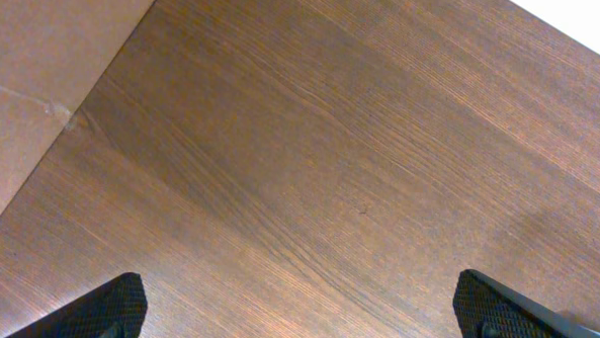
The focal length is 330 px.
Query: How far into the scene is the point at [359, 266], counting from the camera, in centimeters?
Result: Roughly 37.8 centimeters from the viewpoint.
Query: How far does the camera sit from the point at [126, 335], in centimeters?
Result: I'd say 8.5 centimeters.
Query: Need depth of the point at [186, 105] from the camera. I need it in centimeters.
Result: Depth: 40.2 centimeters.
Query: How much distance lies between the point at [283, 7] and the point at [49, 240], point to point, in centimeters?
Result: About 40.1 centimeters apart.
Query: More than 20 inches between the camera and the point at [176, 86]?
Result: no
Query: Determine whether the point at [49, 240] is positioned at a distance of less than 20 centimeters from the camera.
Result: no
